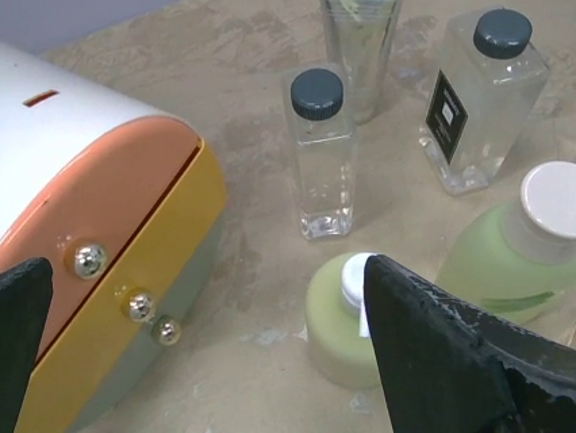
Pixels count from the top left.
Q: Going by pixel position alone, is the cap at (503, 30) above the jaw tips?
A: yes
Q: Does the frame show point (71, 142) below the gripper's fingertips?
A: no
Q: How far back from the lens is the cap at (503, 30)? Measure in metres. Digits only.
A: 0.355
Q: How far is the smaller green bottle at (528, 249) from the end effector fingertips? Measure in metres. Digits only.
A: 0.246
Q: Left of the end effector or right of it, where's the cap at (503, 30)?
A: right
